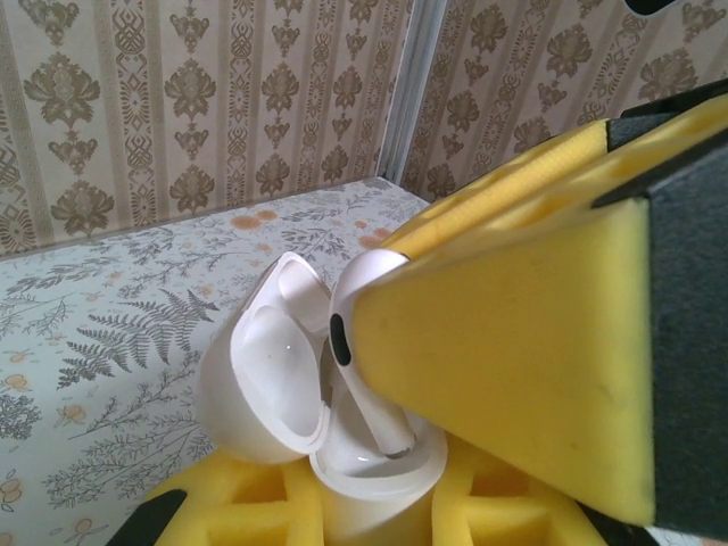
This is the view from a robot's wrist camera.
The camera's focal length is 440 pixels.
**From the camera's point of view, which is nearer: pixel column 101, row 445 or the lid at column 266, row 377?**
The lid at column 266, row 377, by the look of it.

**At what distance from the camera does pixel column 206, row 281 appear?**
Pixel column 206, row 281 sits about 50 cm away.

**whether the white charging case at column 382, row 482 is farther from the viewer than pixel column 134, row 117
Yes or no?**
No.

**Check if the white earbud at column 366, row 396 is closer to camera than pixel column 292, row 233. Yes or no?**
Yes.

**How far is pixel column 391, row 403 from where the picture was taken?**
7 cm from the camera.

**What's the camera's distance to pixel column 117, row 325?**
I'd estimate 42 cm.

